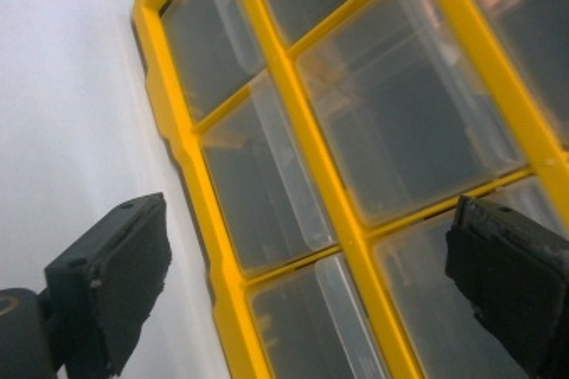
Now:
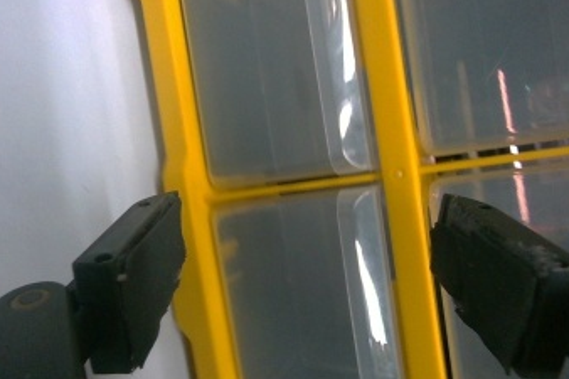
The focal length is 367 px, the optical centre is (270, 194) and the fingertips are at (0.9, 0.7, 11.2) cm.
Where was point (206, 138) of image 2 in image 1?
[234, 246]
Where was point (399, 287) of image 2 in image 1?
[373, 322]
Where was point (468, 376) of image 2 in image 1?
out of view
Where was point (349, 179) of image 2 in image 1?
[323, 252]
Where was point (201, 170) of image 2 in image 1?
[234, 267]
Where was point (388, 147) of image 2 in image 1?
[339, 226]
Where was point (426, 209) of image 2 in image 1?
[373, 263]
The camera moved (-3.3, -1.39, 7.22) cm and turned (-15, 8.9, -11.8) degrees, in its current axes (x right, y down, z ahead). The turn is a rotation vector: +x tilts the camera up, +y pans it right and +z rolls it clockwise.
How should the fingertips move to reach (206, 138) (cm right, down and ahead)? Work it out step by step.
In image 1: (234, 246)
Lens distortion: small
Without the rotation = (234, 246) rotated by (15, -8.9, 11.8) degrees = (175, 135)
Parallax in x = 175 - 206 = -31 px
Pixels from centre = 175 - 270 = -95 px
Depth = (focal length · move right - pixels from centre · move ahead) / parallax = (367 · (-3.3) - (-95) · 7.22) / (-31) = (-1211.1 - (-685.9)) / (-31) = -525.2 / (-31) = 16.9 cm
Right of the camera = (x - centre x) · depth / focal length = (206 - 270) · 16.9 / 367 = -2.9 cm
Down from the camera = (y - centre y) · depth / focal length = (138 - 194) · 16.9 / 367 = -2.6 cm
From the fingertips = (right, down, depth) - fingertips = (-2.9, -2.6, 16.9) - (0.9, 0.7, 11.2) = (-3.8, -3.3, 5.7) cm
Between the fingers? no
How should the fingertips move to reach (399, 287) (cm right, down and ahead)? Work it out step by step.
In image 1: (373, 322)
Lens distortion: small
Without the rotation = (373, 322) rotated by (15, -8.9, 11.8) degrees = (293, 231)
Parallax in x = 293 - 399 = -106 px
Pixels from centre = 293 - 270 = 23 px
Depth = (focal length · move right - pixels from centre · move ahead) / parallax = (367 · (-3.3) - 23 · 7.22) / (-106) = (-1211.1 - 166.06) / (-106) = -1377.16 / (-106) = 13.0 cm
Right of the camera = (x - centre x) · depth / focal length = (399 - 270) · 13.0 / 367 = 4.6 cm
Down from the camera = (y - centre y) · depth / focal length = (287 - 194) · 13.0 / 367 = 3.3 cm
From the fingertips = (right, down, depth) - fingertips = (4.6, 3.3, 13.0) - (0.9, 0.7, 11.2) = (3.7, 2.6, 1.8) cm
Between the fingers? no
